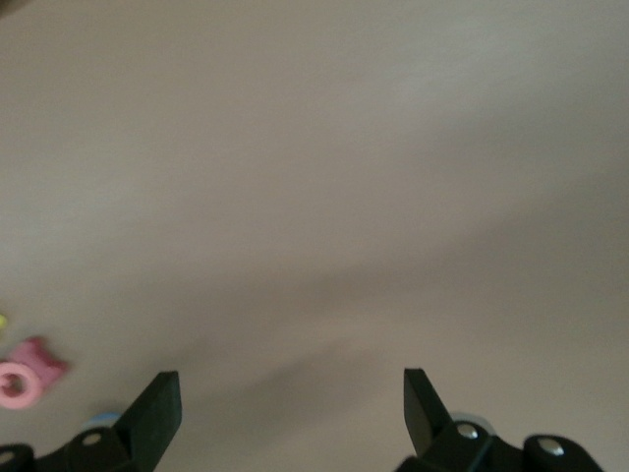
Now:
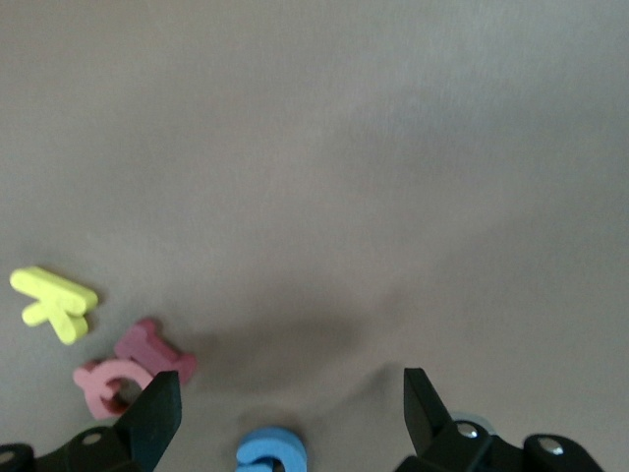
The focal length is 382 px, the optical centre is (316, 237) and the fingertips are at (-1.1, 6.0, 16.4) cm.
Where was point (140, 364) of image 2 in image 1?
[29, 366]
